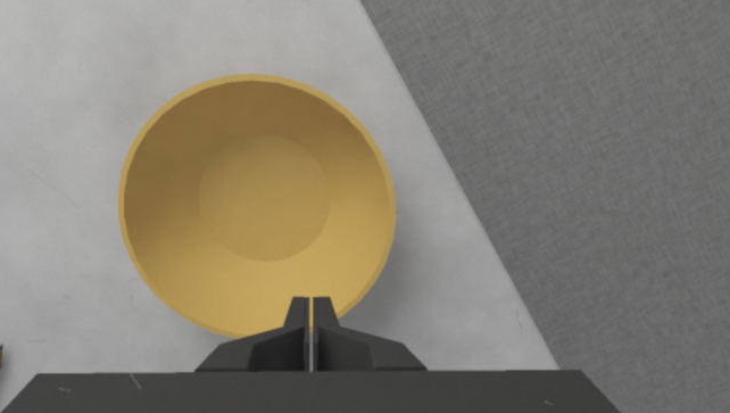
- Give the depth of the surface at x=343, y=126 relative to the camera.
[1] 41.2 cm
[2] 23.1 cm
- [2] 23.1 cm
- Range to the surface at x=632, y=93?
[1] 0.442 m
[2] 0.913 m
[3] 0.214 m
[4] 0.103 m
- [2] 0.913 m
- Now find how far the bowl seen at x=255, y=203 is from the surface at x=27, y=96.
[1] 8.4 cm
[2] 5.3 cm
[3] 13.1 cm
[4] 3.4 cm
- [3] 13.1 cm
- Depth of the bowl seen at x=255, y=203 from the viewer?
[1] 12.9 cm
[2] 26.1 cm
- [2] 26.1 cm
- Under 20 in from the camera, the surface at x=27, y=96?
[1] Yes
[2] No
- [1] Yes
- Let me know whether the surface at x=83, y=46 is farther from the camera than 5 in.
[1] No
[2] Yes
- [2] Yes
